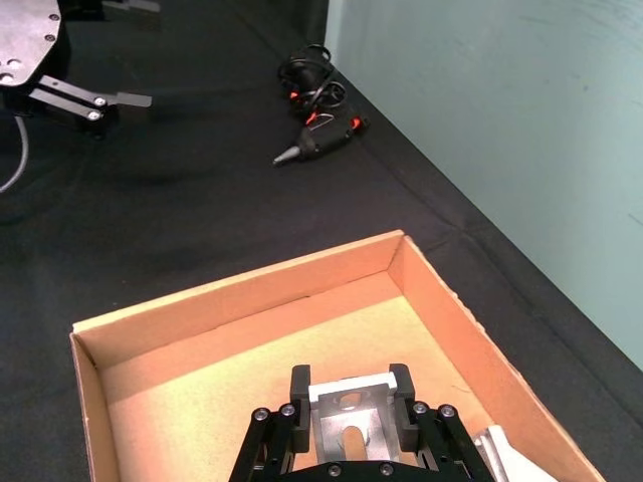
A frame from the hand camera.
1. For the spot at pixel (208, 115) and the angle iron seen at (350, 414), whose distance to the camera is larger? Reply in plain English.
My answer is the spot at pixel (208, 115).
2. What's farther from the viewpoint: the spot at pixel (550, 158) or the spot at pixel (407, 34)? Reply in plain English.
the spot at pixel (407, 34)
3. How much distance separates the camera from the spot at pixel (221, 291)? Reply in plain English.
The camera is 0.219 metres from the spot at pixel (221, 291).
4. Camera distance of the spot at pixel (508, 16)? Reply in plain English.
Maybe 0.570 metres.
5. What distance separates the angle iron seen at (350, 414) from the spot at pixel (504, 428)? Reply in plain English.
They're about 0.128 metres apart.
6. Depth to the spot at pixel (590, 242), please. Reply in plain English.
Roughly 0.549 metres.
7. What is the depth value of the spot at pixel (504, 428)? Reply in plain English.
Approximately 0.228 metres.
